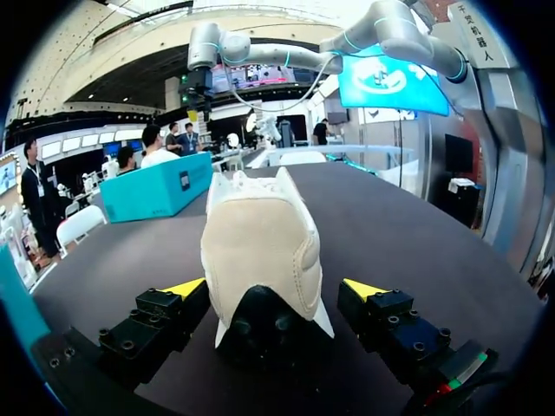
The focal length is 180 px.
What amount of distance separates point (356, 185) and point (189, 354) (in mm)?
550

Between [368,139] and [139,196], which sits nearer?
[139,196]

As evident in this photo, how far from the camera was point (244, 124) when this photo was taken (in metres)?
6.45

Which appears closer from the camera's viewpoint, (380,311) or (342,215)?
(380,311)

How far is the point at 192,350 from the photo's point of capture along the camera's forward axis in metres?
0.11

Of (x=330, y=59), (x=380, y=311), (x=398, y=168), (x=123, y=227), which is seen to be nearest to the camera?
(x=380, y=311)

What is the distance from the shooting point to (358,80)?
1.18 meters

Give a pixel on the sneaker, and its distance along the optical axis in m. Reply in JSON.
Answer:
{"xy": [261, 243], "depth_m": 0.093}

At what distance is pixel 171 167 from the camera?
1.367 ft

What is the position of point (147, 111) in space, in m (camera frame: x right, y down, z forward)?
(-5.567, -4.402, 5.638)

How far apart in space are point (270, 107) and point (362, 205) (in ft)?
24.84

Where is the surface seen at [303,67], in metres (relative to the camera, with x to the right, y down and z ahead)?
(0.110, -0.580, 0.558)

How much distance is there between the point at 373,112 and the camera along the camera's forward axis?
346.2 cm

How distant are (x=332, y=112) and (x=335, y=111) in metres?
0.18

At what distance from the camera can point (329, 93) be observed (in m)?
5.11

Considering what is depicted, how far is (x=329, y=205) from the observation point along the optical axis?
38.5 cm

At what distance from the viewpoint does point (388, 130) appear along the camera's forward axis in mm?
3117

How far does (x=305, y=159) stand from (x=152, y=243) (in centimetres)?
143.2
